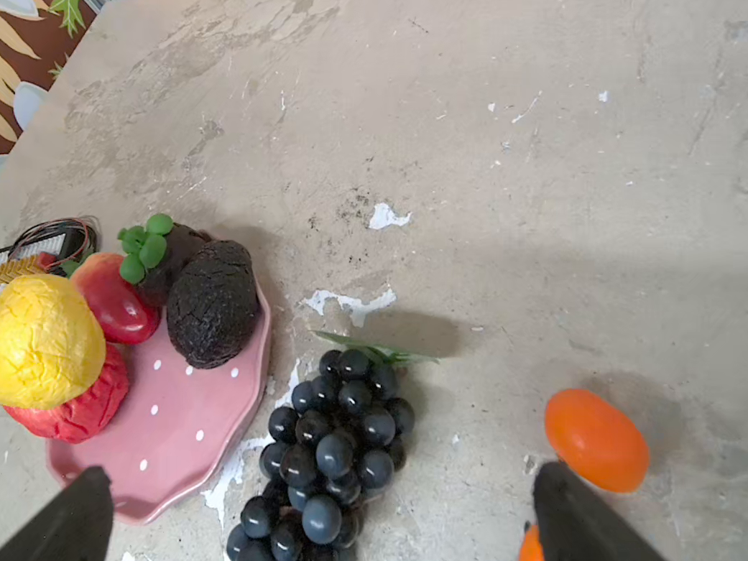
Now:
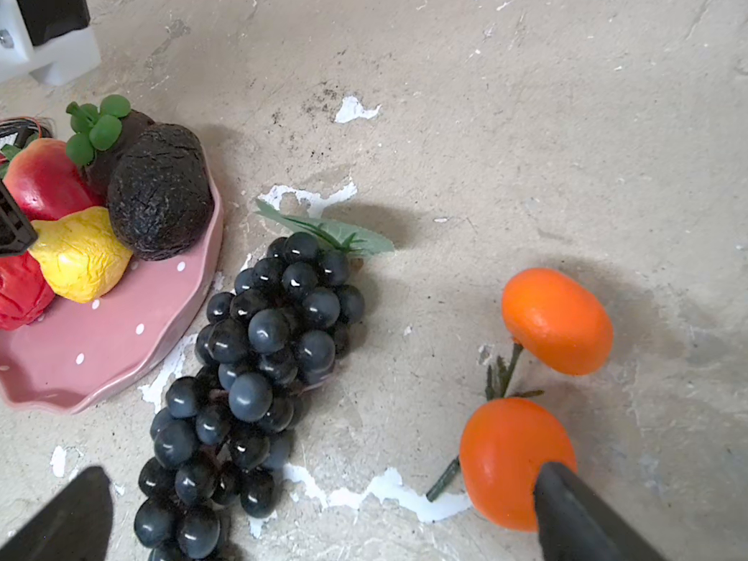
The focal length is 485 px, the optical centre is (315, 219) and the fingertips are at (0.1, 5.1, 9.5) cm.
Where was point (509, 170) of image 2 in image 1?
[537, 281]
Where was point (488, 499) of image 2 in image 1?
out of view
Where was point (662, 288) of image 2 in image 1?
[689, 400]
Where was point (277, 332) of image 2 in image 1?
[343, 456]
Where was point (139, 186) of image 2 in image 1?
[195, 302]
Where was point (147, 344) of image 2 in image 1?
[209, 453]
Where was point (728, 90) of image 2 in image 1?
[732, 208]
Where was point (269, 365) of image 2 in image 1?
[336, 486]
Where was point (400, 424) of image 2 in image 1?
[456, 533]
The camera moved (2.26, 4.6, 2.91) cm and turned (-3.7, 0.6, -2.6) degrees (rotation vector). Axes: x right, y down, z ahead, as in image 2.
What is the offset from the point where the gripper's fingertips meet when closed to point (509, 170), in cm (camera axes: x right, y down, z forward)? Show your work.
Match in image 1: (537, 281)
Lens distortion: small, but non-square pixels can throw off triangulation
Depth by eye ≈ 26.1 cm
Right of the camera = (x − centre x) × depth ÷ focal length = (509 − 315) × 26.1 ÷ 485 = 10.4 cm
Down from the camera = (y − centre y) × depth ÷ focal length = (170 − 219) × 26.1 ÷ 485 = -2.6 cm
Offset = (right, down, depth) − fingertips = (10.4, -2.6, 26.1) − (0.1, 5.1, 9.5) = (10.3, -7.7, 16.6) cm
Between the fingers? no
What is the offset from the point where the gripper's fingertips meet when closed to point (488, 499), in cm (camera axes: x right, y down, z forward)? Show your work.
Match in image 1: out of view, so can't triangulate
Depth by eye ≈ 17.3 cm
Right of the camera ≈ 6.2 cm
Down from the camera ≈ 9.3 cm
Offset = (right, down, depth) − fingertips = (6.2, 9.3, 17.3) − (0.1, 5.1, 9.5) = (6.1, 4.2, 7.8) cm
Between the fingers? no
